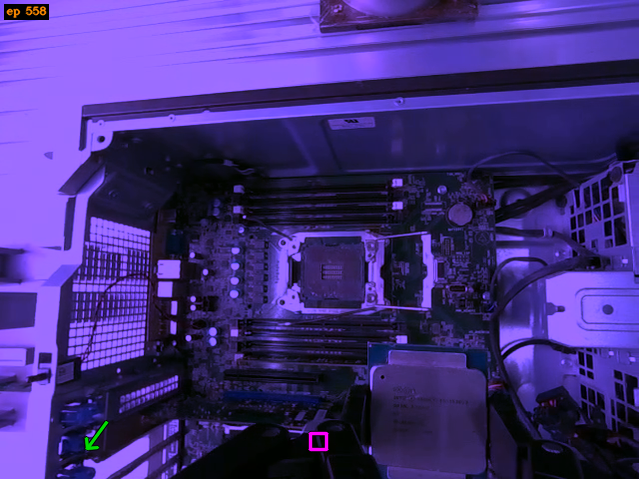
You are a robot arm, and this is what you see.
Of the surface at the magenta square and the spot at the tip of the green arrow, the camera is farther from the spot at the tip of the green arrow.
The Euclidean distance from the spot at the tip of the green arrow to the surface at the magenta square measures 23.3 centimeters.
